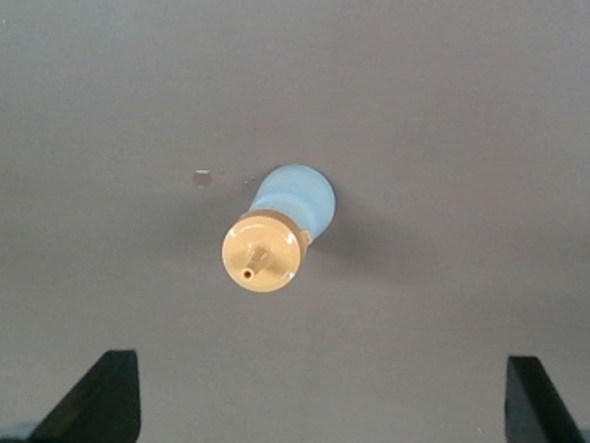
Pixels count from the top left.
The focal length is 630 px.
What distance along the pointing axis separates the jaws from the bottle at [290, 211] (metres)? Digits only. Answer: 0.287
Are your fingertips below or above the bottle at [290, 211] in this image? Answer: below
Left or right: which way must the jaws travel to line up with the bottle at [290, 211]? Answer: left
